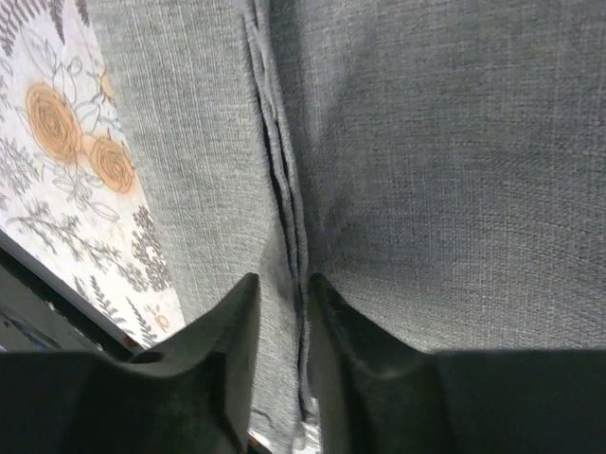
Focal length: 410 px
Of the two, pixel x=77, y=124 and pixel x=449, y=126, which one is farther back?
=> Pixel x=77, y=124
Find the real distance, not the image one, between pixel x=269, y=359 and pixel x=449, y=126. Use cm.
=> About 11.3 centimetres
How far does pixel x=222, y=53 lie from the point of view of this shot, in cm?
=> About 12.7 centimetres
For pixel x=146, y=243 and pixel x=474, y=47, how much farther from the camera is the first, in cm?
=> About 10.2 centimetres
In this picture, how far from the camera is pixel x=500, y=105, in cm?
=> About 10.3 centimetres
What's the distance to pixel x=269, y=359 from the camera position, in cm?
=> About 16.7 centimetres
Based on this photo, what's the distance between pixel x=500, y=105 and pixel x=77, y=124, in cm?
=> About 17.8 centimetres
